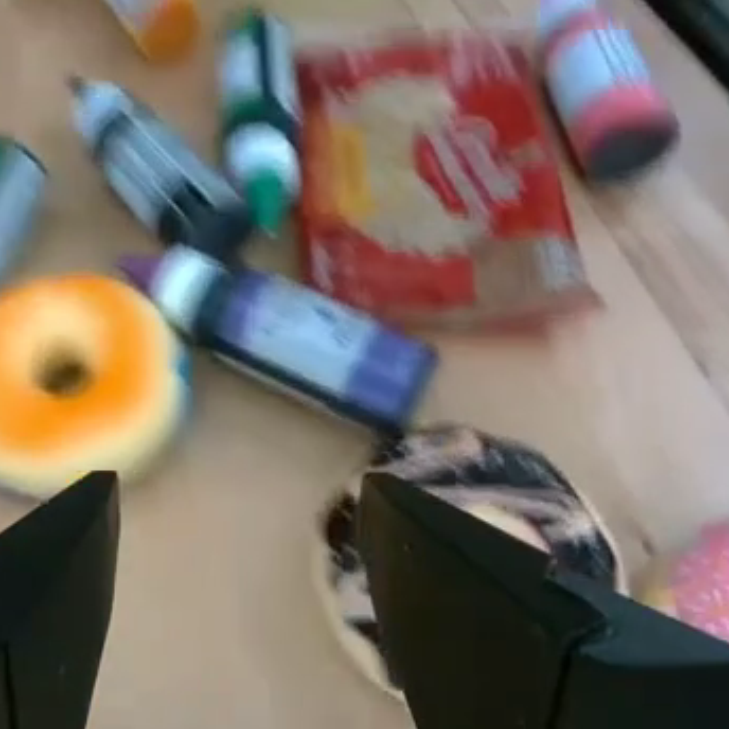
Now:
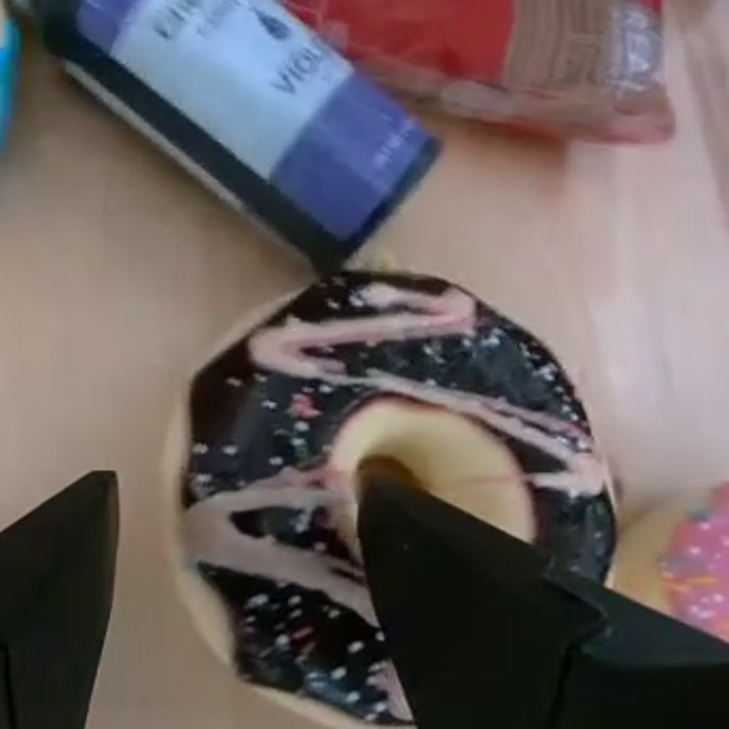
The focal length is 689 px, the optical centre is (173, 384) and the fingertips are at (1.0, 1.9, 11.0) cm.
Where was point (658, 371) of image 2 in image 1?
[656, 458]
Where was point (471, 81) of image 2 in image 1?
[457, 306]
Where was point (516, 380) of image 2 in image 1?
[514, 473]
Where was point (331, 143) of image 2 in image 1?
[373, 367]
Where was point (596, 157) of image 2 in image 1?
[569, 325]
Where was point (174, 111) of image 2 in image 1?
[283, 369]
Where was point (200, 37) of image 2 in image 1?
[289, 330]
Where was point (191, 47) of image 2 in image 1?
[285, 335]
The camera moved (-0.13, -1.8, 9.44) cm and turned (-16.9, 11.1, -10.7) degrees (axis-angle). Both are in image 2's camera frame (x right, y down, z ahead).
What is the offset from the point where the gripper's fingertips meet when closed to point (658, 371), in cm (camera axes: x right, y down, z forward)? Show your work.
Same point in image 1: (656, 458)
Lens distortion: small
With the camera's turn undone = (656, 458) rotated by (16.9, -11.1, 10.7) degrees = (476, 325)
Shift in x = 476 − 658 = -182 px
Pixels from centre = 476 − 173 = 303 px
Depth = (focal length × move right − pixels from centre × move ahead) / shift = (689 × (-0.13) − 303 × 9.44) / (-182) = (-89.57 − 2860.32) / (-182) = -2949.89 / (-182) = 16.2 cm
Right of the camera = (x − centre x) × depth / focal length = (658 − 173) × 16.2 / 689 = 11.4 cm
Down from the camera = (y − centre y) × depth / focal length = (371 − 384) × 16.2 / 689 = -0.3 cm
From the fingertips = (right, down, depth) − fingertips = (11.4, -0.3, 16.2) − (1.0, 1.9, 11.0) = (10.4, -2.2, 5.2) cm
Between the fingers? no
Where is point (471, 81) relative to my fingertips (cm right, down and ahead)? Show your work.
Same point in image 1: (457, 306)
Lens distortion: small
With the camera's turn undone = (457, 306) rotated by (16.9, -11.1, 10.7) degrees = (353, 143)
Shift in x = 353 − 471 = -118 px
Pixels from centre = 353 − 173 = 180 px
Depth = (focal length × move right − pixels from centre × move ahead) / shift = (689 × (-0.13) − 180 × 9.44) / (-118) = (-89.57 − 1699.2) / (-118) = -1788.77 / (-118) = 15.2 cm
Right of the camera = (x − centre x) × depth / focal length = (471 − 173) × 15.2 / 689 = 6.6 cm
Down from the camera = (y − centre y) × depth / focal length = (81 − 384) × 15.2 / 689 = -6.7 cm
From the fingertips = (right, down, depth) − fingertips = (6.6, -6.7, 15.2) − (1.0, 1.9, 11.0) = (5.6, -8.6, 4.2) cm
Between the fingers? no
